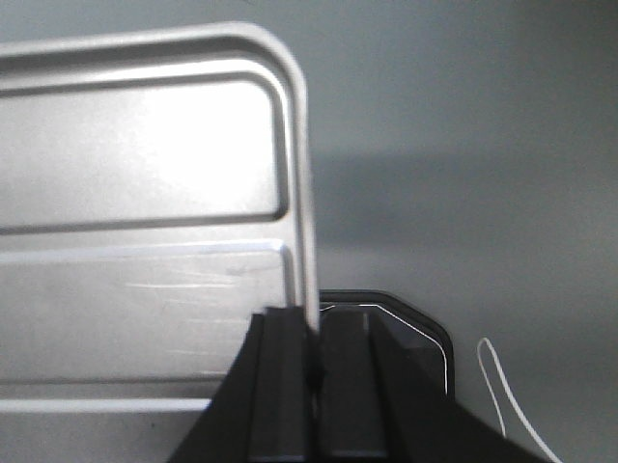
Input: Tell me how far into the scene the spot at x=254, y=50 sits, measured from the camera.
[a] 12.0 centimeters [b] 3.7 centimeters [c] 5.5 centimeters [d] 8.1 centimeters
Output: a
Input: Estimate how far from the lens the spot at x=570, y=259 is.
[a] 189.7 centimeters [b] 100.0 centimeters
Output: b
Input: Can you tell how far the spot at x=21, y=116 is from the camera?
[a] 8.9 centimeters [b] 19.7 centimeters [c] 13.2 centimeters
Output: c
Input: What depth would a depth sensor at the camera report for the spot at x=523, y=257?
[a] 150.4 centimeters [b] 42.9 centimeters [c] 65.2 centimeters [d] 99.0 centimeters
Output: d
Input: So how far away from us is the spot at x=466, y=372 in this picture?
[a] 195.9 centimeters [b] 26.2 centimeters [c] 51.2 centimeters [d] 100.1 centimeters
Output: d
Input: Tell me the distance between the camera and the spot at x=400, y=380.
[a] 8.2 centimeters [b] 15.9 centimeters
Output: a
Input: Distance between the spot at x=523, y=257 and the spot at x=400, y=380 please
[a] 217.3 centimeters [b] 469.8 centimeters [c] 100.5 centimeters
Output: c
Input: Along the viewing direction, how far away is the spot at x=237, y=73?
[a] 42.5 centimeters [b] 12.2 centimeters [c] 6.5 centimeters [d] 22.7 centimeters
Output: b
